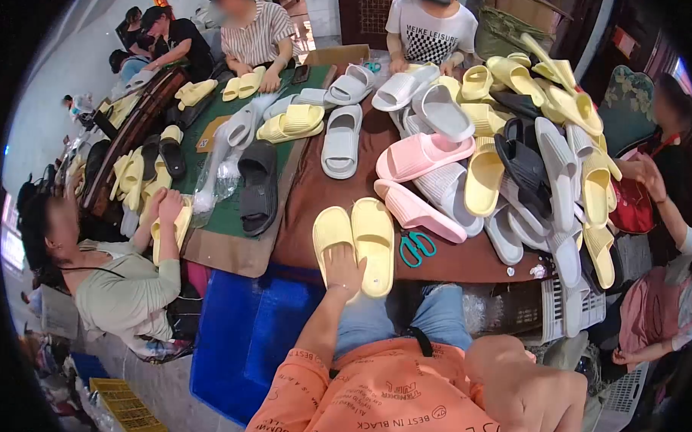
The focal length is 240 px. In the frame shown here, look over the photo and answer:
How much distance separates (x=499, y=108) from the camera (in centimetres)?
56.2

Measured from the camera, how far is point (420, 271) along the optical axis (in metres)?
0.565

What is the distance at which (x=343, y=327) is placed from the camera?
18.87 inches

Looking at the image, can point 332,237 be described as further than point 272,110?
No

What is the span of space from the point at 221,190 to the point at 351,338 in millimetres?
607

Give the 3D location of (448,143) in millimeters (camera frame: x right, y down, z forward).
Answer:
(252, -182, 524)

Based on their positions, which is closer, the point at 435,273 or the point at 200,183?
the point at 435,273

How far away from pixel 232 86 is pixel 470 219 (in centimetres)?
121.2

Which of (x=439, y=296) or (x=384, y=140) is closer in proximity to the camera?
(x=439, y=296)

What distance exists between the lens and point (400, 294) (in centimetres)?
101.4

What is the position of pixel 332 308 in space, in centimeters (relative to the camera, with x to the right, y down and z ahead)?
(-2.8, 17.9, 42.9)

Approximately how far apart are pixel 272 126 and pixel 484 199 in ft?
2.244

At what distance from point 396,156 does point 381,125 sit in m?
0.262

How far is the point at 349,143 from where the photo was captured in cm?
68.4

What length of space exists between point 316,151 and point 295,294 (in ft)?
2.078

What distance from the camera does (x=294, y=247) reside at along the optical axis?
1.977ft

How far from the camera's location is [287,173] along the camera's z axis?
70.6 centimetres

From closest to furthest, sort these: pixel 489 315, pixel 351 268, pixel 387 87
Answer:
pixel 351 268 → pixel 387 87 → pixel 489 315

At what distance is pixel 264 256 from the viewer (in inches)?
23.73

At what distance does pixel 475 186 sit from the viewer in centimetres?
49.8

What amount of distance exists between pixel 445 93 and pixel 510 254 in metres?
0.489

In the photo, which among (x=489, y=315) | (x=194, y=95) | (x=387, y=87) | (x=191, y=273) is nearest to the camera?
(x=387, y=87)

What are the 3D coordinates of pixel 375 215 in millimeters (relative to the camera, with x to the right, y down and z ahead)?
(74, -1, 594)
